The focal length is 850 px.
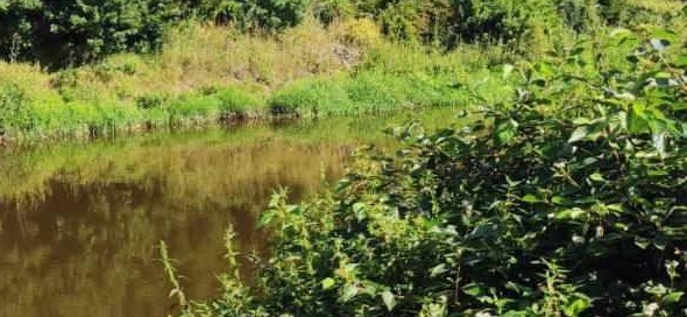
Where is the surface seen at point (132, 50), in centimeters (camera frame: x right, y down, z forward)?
(-606, -307, 2373)

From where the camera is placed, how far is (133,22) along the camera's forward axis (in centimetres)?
2283

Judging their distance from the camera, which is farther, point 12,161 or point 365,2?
point 365,2

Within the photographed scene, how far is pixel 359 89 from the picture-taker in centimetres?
2499

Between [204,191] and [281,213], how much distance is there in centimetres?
1051

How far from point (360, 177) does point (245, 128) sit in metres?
17.7

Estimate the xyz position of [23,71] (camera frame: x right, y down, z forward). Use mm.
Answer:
(-8151, -2185, 20754)

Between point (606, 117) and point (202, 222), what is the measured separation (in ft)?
31.7

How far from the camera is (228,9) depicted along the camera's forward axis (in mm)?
27193

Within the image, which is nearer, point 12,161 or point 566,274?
point 566,274

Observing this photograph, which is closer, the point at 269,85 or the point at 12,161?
the point at 12,161

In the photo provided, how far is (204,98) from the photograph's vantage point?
22.5m

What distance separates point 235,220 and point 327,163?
15.8ft

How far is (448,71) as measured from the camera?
1043 inches

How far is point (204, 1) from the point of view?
1043 inches

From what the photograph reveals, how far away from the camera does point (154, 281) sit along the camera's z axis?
953cm

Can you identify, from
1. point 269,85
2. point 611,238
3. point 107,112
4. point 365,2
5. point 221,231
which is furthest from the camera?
point 365,2

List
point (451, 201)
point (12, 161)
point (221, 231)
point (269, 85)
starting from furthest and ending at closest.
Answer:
1. point (269, 85)
2. point (12, 161)
3. point (221, 231)
4. point (451, 201)

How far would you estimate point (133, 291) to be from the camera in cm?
909

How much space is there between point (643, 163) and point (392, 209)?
102cm

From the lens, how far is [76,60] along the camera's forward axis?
22439 mm

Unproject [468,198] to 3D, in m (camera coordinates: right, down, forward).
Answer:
(0.48, 0.15, 3.48)

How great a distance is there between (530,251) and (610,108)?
56cm
